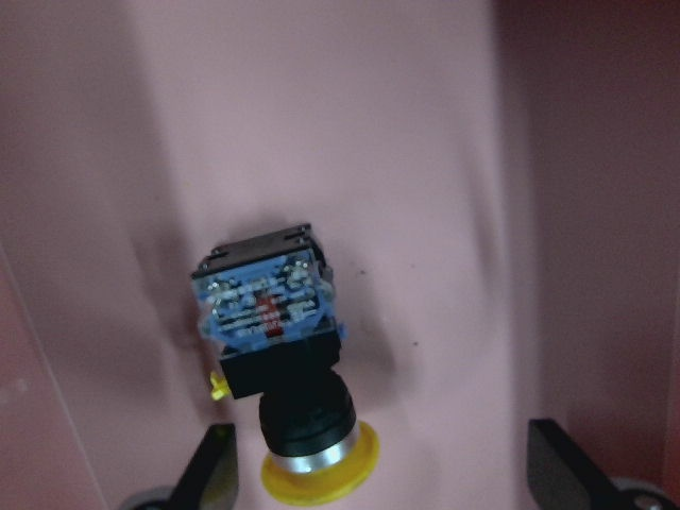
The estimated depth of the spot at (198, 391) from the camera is 16.8 cm.
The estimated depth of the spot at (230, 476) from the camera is 14.3 cm.
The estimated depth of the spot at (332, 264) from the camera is 16.0 cm.
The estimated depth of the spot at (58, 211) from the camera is 14.5 cm.
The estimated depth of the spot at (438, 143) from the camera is 15.0 cm.
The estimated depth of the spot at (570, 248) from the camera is 16.3 cm.
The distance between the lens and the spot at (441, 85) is 14.4 cm.
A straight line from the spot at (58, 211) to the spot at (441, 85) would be 11.9 cm long.
